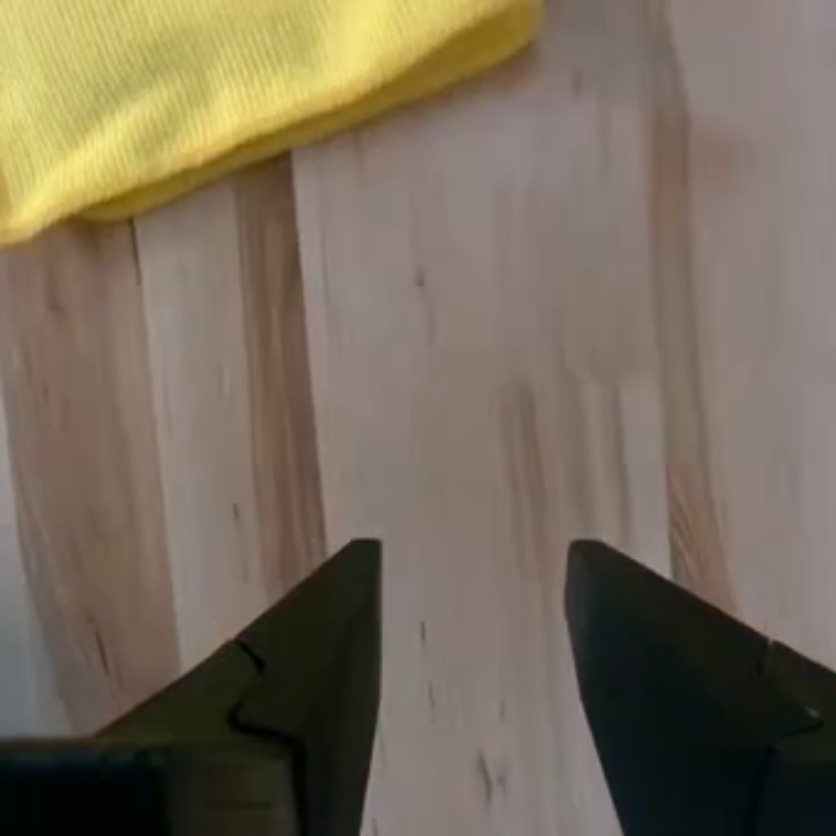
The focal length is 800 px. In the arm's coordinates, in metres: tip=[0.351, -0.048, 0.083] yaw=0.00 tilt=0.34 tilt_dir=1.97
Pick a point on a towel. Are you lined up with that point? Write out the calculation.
Towel: at (213, 80)
Where the gripper would land: (508, 502)
Error right in the image ≈ -0.074 m
Error up in the image ≈ 0.108 m
Image right, in the arm's axes = (cos(yaw), sin(yaw)) = (cos(0.00), sin(0.00)) = (1.000, 0.000)
Image up, in the arm's axes = (-sin(yaw), cos(yaw)) = (0.000, 1.000)
Move = error right × image right + error up × image up = -0.074 × (1.000, 0.000) + 0.108 × (0.000, 1.000) = (-0.074, 0.108) m
New position = tip + move = (0.351, -0.048) + (-0.074, 0.108) = (0.277, 0.060) m
Distance to move = √((-0.074)² + 0.108²) = 0.131 m
Lined up (within 0.02 m)? 0.131 ≥ 0.02, so no
